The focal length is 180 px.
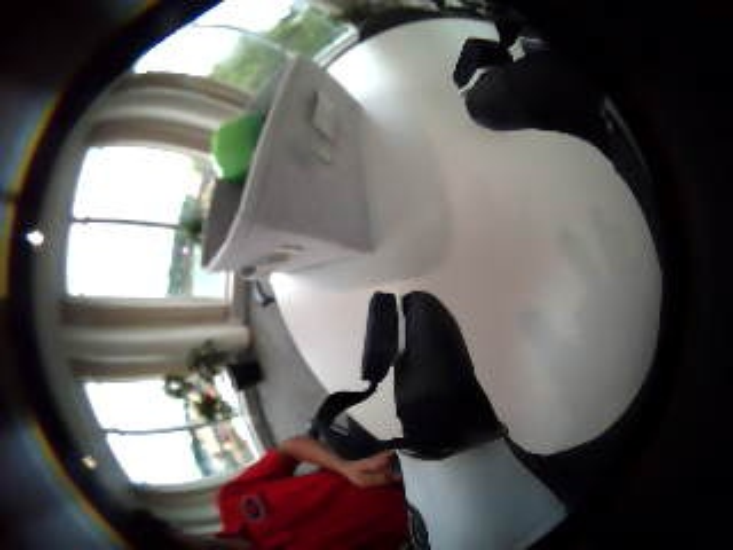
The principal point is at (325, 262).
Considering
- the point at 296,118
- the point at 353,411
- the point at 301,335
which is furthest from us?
the point at 301,335

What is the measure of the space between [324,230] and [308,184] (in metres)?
0.043

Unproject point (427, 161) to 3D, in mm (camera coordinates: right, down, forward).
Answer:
(113, -114, 162)

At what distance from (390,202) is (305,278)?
0.554ft

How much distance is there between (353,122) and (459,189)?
19.0 centimetres

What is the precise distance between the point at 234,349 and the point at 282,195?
2033 millimetres

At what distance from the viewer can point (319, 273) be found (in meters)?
0.262

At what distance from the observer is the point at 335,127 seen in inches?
7.25

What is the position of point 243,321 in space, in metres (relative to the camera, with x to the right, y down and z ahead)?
(-0.987, 0.706, 1.956)

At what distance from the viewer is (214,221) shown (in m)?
0.270

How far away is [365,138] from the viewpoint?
224 millimetres

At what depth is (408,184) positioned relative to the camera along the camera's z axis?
17.8cm

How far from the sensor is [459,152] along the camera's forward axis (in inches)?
5.36

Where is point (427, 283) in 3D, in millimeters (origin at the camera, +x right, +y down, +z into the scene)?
(100, 19, 159)

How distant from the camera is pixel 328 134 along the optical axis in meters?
0.169

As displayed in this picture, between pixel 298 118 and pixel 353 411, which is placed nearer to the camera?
pixel 298 118

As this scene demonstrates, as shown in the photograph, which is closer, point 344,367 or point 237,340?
point 344,367

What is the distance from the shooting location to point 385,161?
0.199 meters

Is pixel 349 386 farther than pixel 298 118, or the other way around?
pixel 349 386

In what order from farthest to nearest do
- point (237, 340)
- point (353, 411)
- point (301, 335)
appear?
point (237, 340)
point (301, 335)
point (353, 411)

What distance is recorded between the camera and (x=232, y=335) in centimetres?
166.0

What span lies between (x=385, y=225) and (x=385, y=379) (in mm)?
180

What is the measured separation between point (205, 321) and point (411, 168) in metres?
2.304
